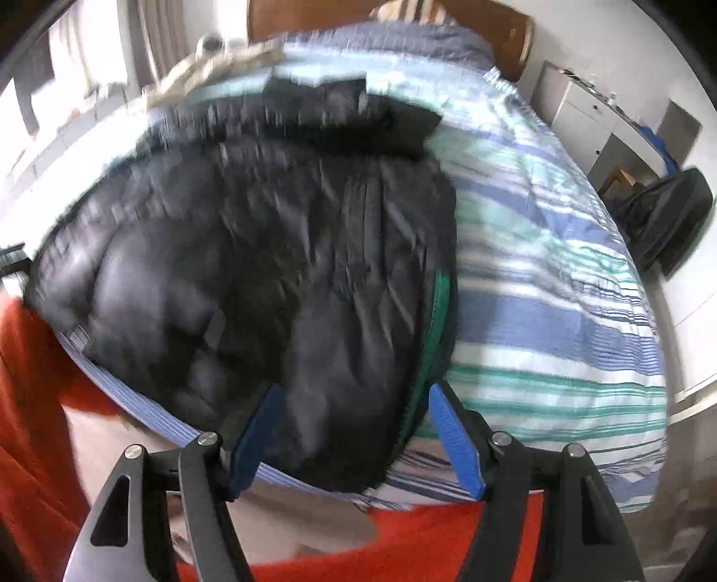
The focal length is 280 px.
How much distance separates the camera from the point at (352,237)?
171 millimeters.

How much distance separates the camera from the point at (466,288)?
200 millimeters.

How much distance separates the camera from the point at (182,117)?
266 millimeters.

